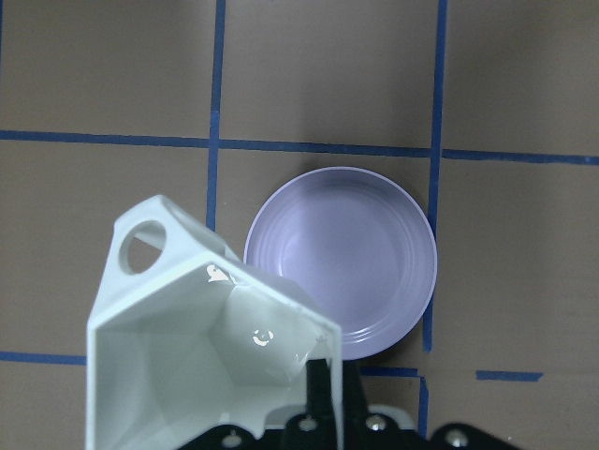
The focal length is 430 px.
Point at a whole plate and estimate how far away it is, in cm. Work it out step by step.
Location: (342, 232)
Edge pixels: (283, 185), (419, 318)
Size in pixels = √((419 - 283)² + (318 - 185)²) = 190 px
Physical size ≈ 19.7 cm
Distance = focal length · physical size / size in pixels = 430 · 19.7 / 190 = 44.6 cm
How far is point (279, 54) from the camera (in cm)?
46.3
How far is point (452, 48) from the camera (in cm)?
46.5
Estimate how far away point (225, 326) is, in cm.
23.4
